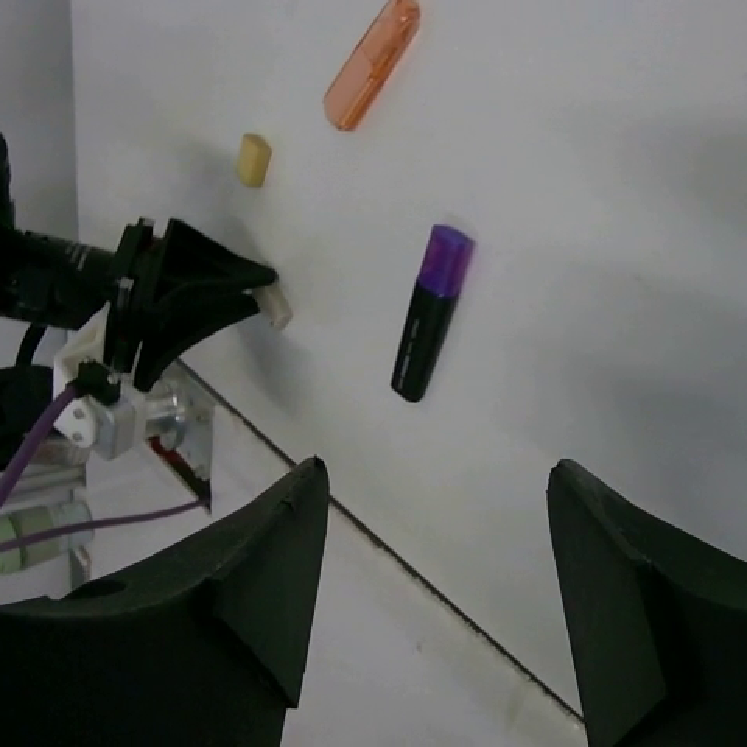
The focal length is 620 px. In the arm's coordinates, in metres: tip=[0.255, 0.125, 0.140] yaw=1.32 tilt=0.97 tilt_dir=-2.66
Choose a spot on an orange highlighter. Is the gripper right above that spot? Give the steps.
Orange highlighter: pixel (364, 73)
Spot straight below the gripper: (695, 381)
Error right in the image ≈ -0.194 m
Error up in the image ≈ 0.156 m
Image right, in the arm's axes = (cos(yaw), sin(yaw)) = (cos(1.32), sin(1.32)) = (0.248, 0.969)
Image up, in the arm's axes = (-sin(yaw), cos(yaw)) = (-0.969, 0.248)
Move = error right * image right + error up * image up = -0.194 * (0.248, 0.969) + 0.156 * (-0.969, 0.248) = (-0.199, -0.149) m
Goal = tip + move = (0.255, 0.125) + (-0.199, -0.149) = (0.056, -0.024) m
Distance to move = sqrt((-0.199)^2 + (-0.149)^2) = 0.249 m
Lined up (within 0.02 m)? 0.249 >= 0.02, so no
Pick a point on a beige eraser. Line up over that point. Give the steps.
Beige eraser: pixel (254, 154)
Spot straight below the gripper: (695, 381)
Error right in the image ≈ -0.321 m
Error up in the image ≈ 0.126 m
Image right, in the arm's axes = (cos(yaw), sin(yaw)) = (cos(1.32), sin(1.32)) = (0.248, 0.969)
Image up, in the arm's axes = (-sin(yaw), cos(yaw)) = (-0.969, 0.248)
Move = error right * image right + error up * image up = -0.321 * (0.248, 0.969) + 0.126 * (-0.969, 0.248) = (-0.202, -0.280) m
Goal = tip + move = (0.255, 0.125) + (-0.202, -0.280) = (0.053, -0.155) m
Distance to move = sqrt((-0.202)^2 + (-0.280)^2) = 0.345 m
Lined up already (within 0.02 m)? 0.345 >= 0.02, so no
